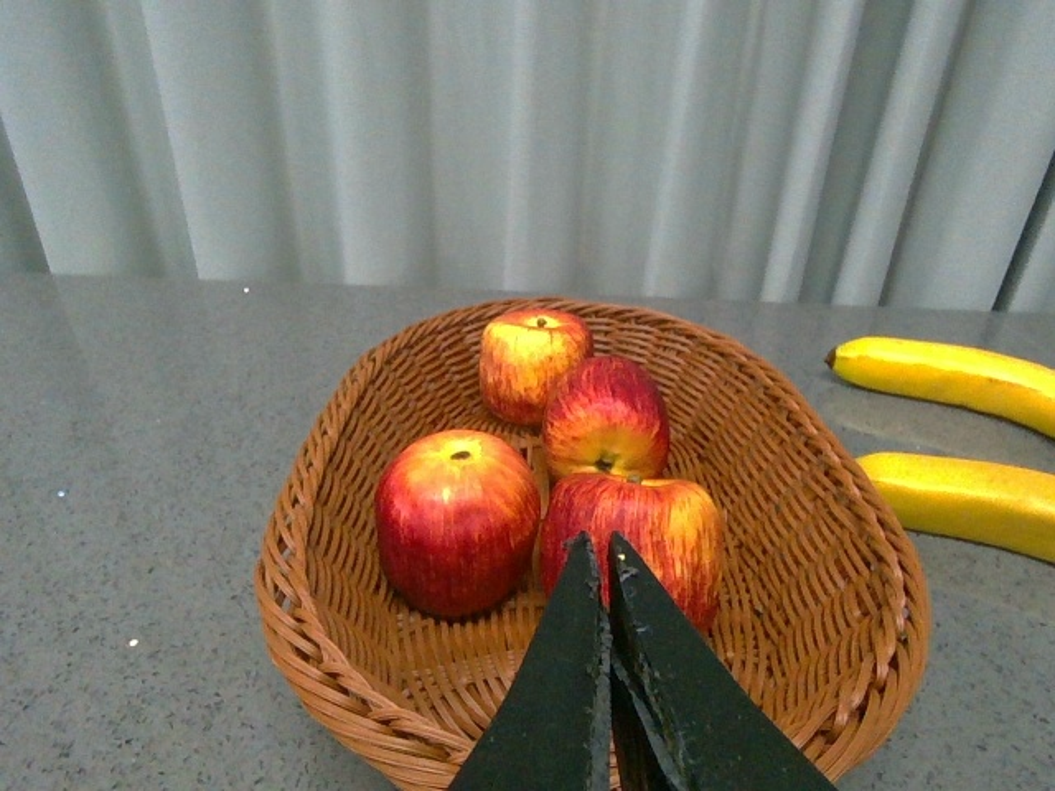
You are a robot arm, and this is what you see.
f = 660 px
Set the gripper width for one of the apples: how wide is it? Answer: Around 2.5 inches
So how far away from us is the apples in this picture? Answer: Around 9.7 inches
